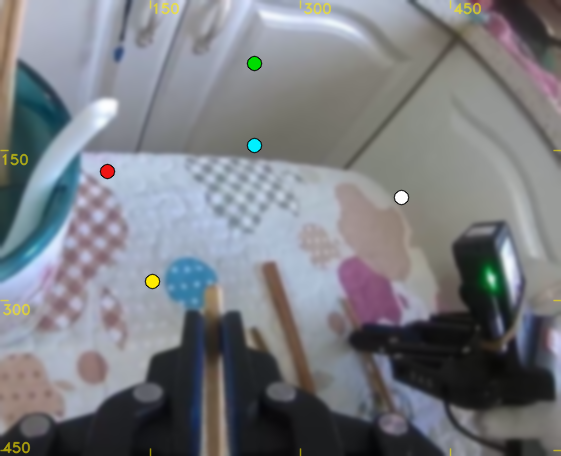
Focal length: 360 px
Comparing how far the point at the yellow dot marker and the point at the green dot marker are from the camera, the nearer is the point at the yellow dot marker.
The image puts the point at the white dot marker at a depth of 68 cm.
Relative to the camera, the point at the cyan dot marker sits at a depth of 62 cm.
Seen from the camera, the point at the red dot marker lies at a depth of 28 cm.
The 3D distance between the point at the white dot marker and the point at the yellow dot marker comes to 55 cm.
